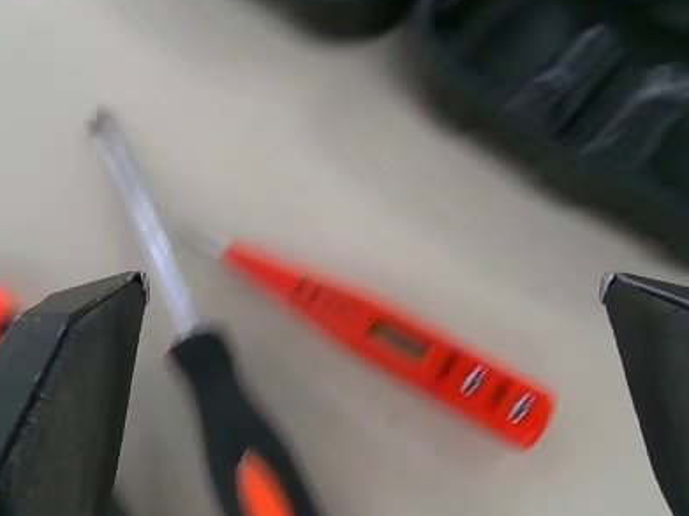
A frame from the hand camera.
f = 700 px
In this image, point (349,50) is behind point (545,97) by roughly 35 mm.
Point (25,354) has a depth from the camera of 71 mm.
Point (682,16) is at a depth of 238 mm.
Of the two, point (208,32) and point (668,182), the one nearest the camera is point (668,182).
